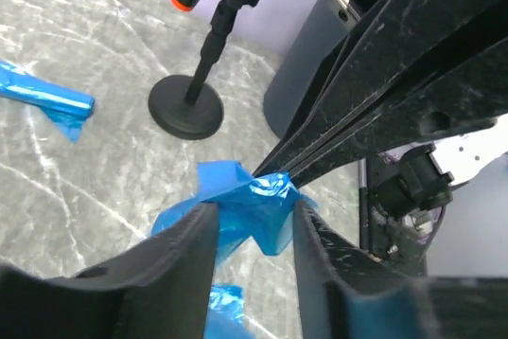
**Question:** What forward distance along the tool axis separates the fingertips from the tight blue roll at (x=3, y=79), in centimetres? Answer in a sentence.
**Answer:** In the gripper's forward direction, the gap from the tips to the tight blue roll at (x=3, y=79) measures 25.8 cm.

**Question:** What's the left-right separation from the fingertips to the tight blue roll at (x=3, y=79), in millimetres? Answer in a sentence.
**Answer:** Measured sideways from the fingers, the position of the tight blue roll at (x=3, y=79) is 306 mm left.

